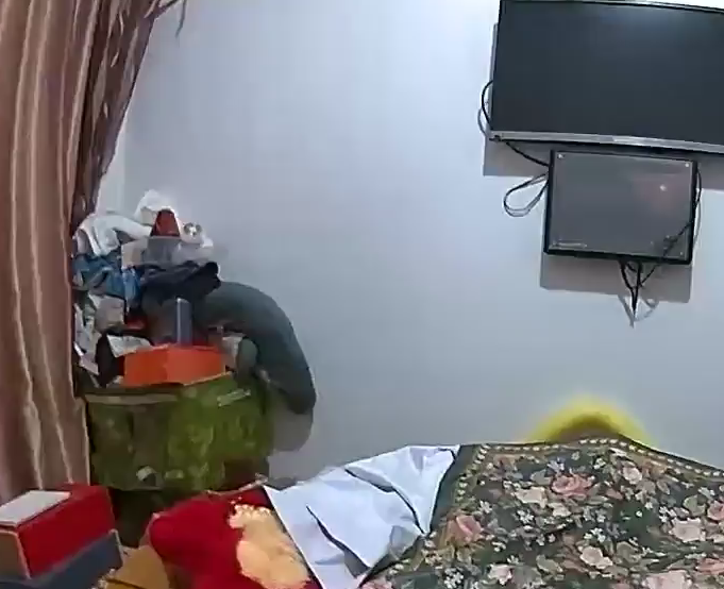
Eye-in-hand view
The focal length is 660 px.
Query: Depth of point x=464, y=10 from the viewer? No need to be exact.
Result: 74 inches
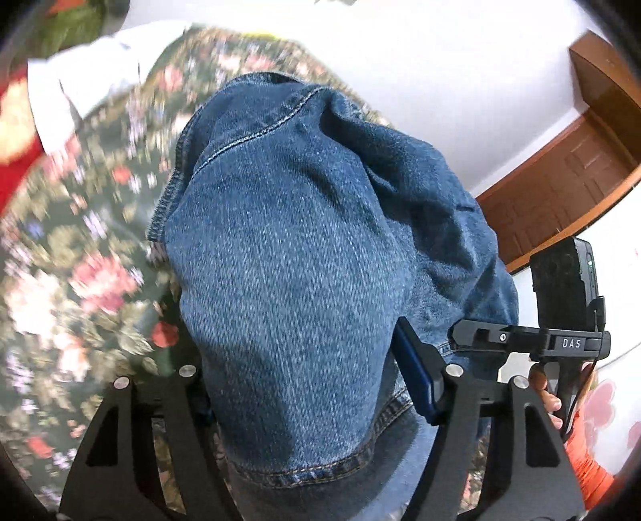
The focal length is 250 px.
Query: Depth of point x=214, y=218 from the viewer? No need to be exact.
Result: 3 inches
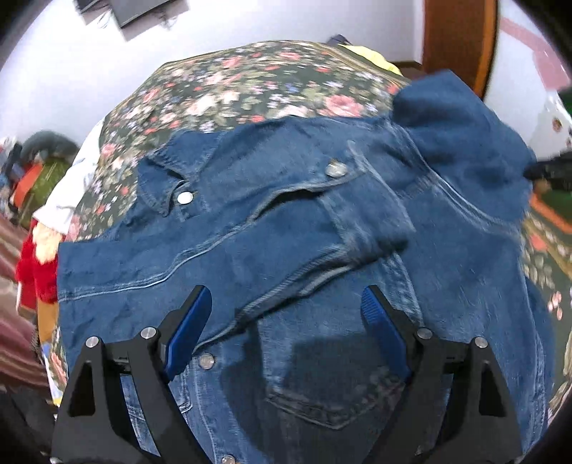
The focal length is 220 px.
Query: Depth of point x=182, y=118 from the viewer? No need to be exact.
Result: 12 inches
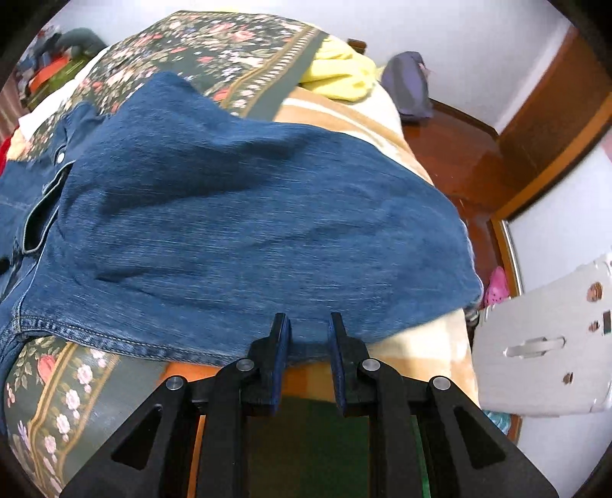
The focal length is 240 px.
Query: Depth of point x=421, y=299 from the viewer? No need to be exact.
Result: 6 inches
